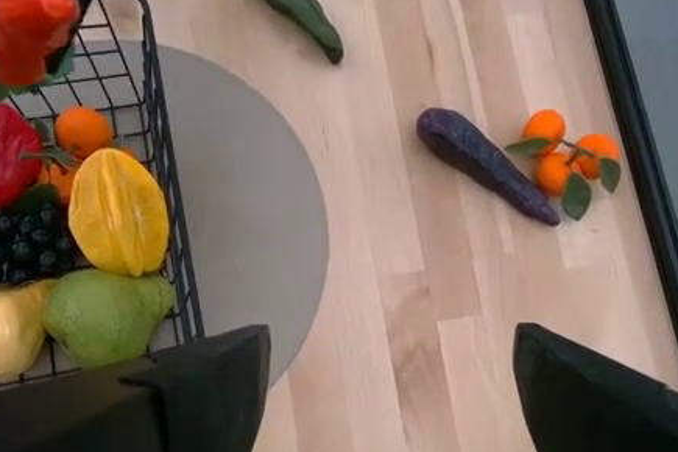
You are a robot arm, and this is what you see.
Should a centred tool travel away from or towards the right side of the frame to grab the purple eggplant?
towards
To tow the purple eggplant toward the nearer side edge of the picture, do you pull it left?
no
